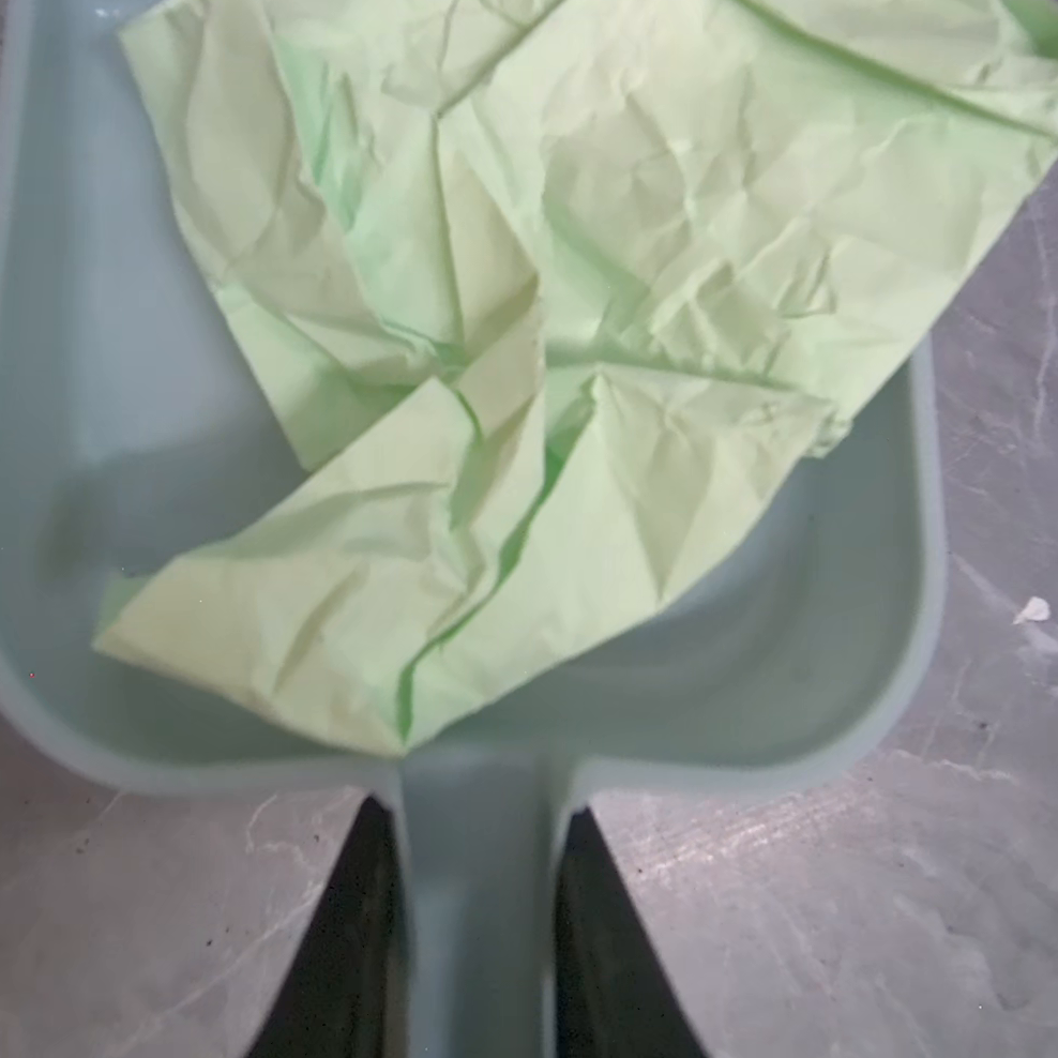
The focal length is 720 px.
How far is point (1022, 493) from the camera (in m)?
0.234
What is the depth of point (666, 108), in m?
0.106
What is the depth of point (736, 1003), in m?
0.192
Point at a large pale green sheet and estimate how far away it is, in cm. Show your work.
Pixel: (609, 103)
Opposite edges: (161, 3), (782, 481)
Span in pixels = sqrt((782 - 161)**2 + (481 - 3)**2) = 784 px
Physical span ~ 10.7 cm
Distance = focal length * physical span / span in pixels = 720 * 10.7 / 784 = 9.8 cm
